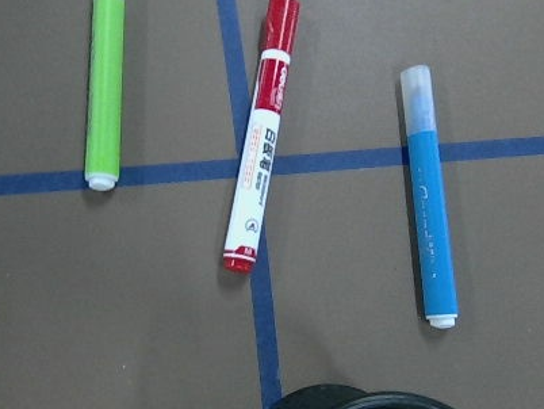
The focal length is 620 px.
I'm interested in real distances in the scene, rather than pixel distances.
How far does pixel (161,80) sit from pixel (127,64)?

0.7 inches.

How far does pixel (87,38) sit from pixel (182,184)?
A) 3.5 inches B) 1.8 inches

A) 3.5 inches

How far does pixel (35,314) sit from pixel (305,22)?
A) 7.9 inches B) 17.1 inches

A) 7.9 inches

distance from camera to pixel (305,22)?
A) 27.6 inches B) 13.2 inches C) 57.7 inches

B) 13.2 inches

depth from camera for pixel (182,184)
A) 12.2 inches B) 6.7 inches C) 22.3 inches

A) 12.2 inches

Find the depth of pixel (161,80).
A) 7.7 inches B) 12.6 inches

B) 12.6 inches

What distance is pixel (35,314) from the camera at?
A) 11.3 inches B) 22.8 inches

A) 11.3 inches

